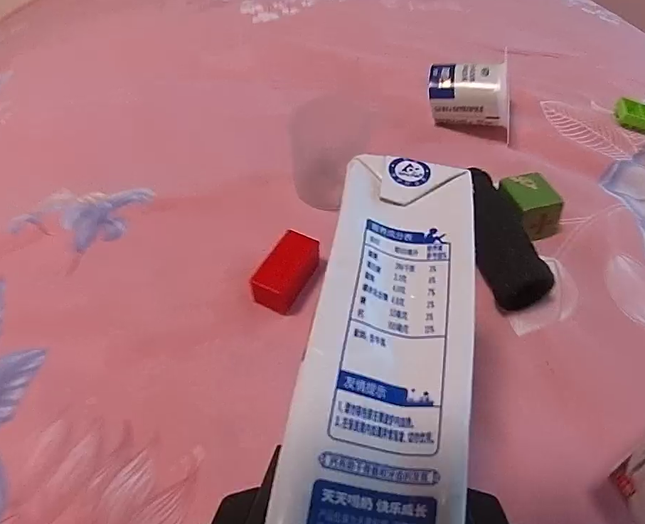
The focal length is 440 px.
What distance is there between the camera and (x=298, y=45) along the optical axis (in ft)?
1.46

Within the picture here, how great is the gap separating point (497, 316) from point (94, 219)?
0.866 ft

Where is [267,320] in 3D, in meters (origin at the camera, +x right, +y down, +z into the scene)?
(-0.028, 0.029, 0.217)

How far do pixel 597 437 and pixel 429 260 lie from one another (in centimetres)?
14.1

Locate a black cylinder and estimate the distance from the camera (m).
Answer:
(509,242), 0.211 m

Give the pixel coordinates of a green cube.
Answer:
(534, 203)

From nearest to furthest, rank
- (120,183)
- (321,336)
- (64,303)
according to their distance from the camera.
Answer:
1. (321,336)
2. (64,303)
3. (120,183)

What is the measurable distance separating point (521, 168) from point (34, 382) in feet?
1.13

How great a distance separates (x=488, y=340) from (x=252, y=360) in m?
0.12

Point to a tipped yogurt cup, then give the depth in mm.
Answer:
(468, 92), 298 mm

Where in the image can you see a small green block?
[636,114]

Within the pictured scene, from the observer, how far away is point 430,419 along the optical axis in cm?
8.0

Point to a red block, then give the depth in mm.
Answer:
(284, 271), 222 mm

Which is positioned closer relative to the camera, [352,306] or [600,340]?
[352,306]

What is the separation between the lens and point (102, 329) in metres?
0.22

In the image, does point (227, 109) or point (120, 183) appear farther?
point (227, 109)

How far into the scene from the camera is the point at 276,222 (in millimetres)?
263

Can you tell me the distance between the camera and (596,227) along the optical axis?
24.6cm

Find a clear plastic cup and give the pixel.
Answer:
(328,149)

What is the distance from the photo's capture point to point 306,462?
0.243 feet

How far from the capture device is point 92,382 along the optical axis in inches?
7.82

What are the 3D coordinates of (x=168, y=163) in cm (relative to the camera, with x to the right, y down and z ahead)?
(-11.5, -7.8, 31.1)

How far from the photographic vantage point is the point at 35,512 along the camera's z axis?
0.15m
